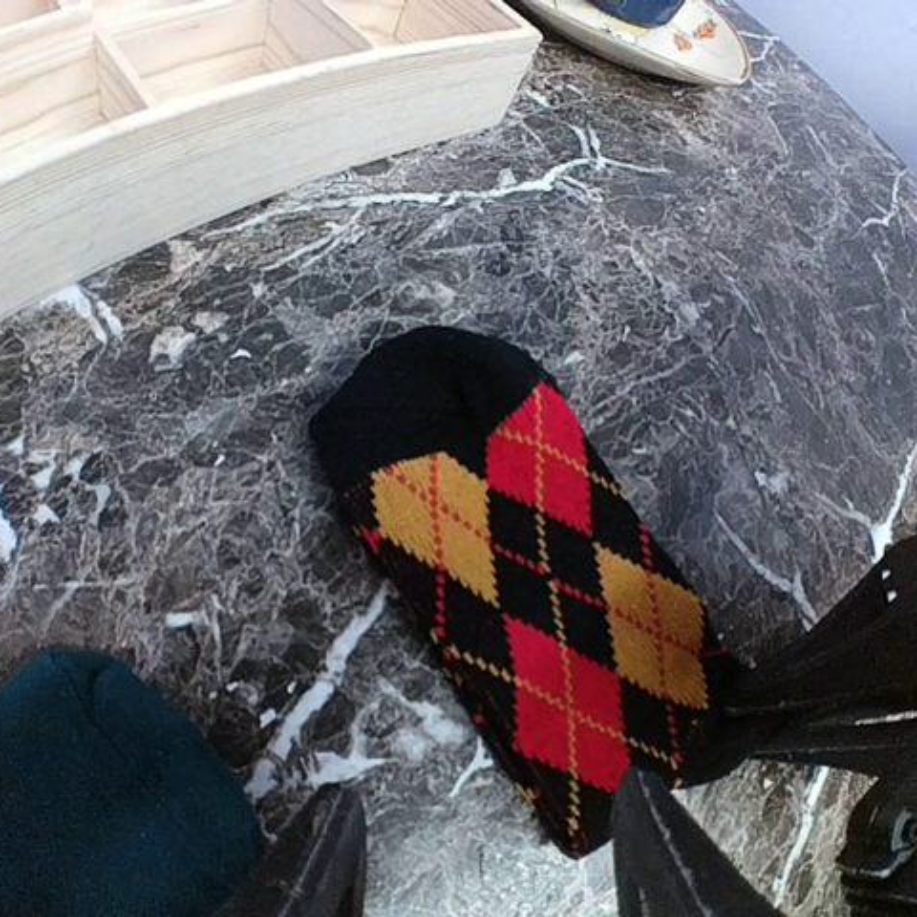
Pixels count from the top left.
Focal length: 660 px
<question>one word, left or right: which side of the argyle sock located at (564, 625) is the wooden tray located at (39, 113) on in the picture?</question>
<answer>left</answer>
<question>To drag the argyle sock across to the wooden tray located at (39, 113), does it go up or down in the image?</question>
<answer>up</answer>
